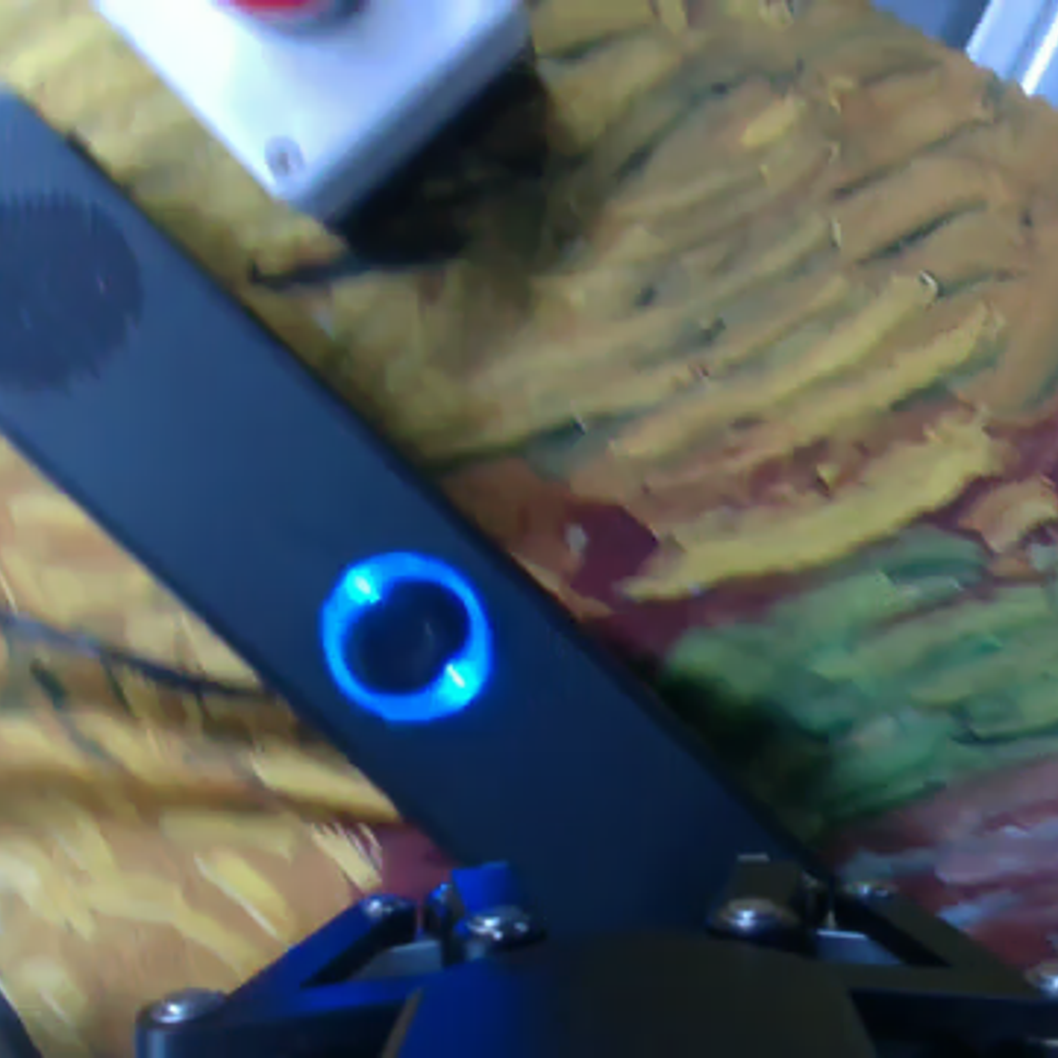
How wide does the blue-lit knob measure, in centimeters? 3.6 centimetres or so.
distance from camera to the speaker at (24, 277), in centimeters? About 29.4 centimetres from the camera.
